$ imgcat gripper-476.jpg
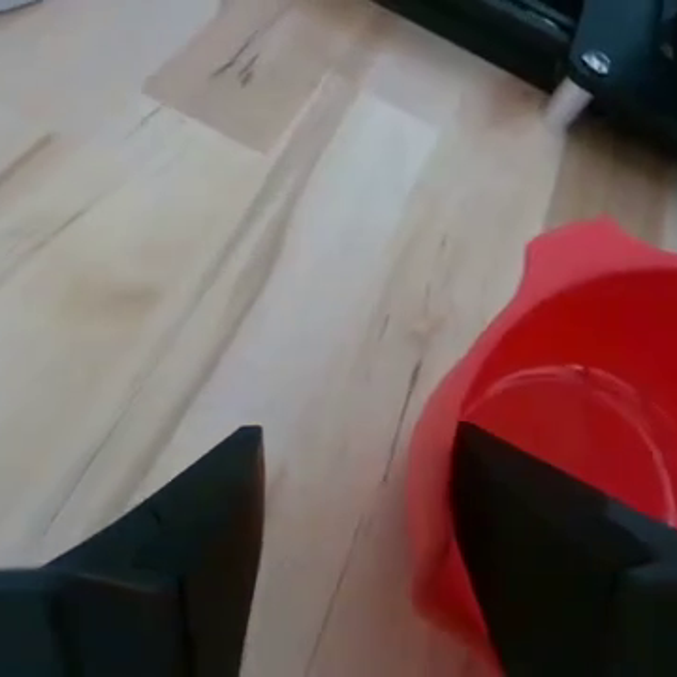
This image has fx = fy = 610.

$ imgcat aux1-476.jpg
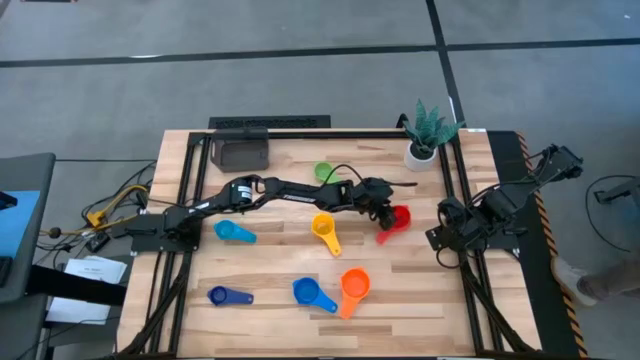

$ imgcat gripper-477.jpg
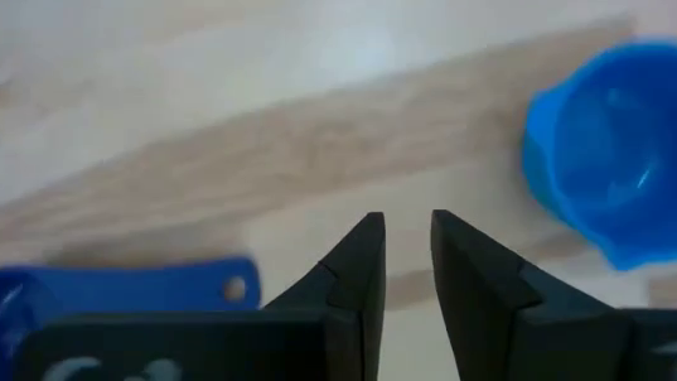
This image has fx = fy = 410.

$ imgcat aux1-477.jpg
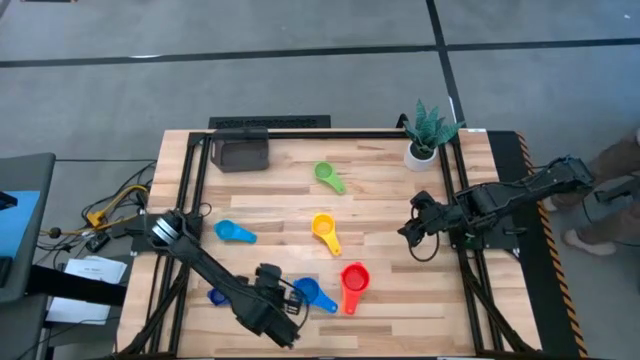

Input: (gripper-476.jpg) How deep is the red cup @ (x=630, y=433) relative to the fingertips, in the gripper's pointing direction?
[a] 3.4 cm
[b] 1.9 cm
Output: a
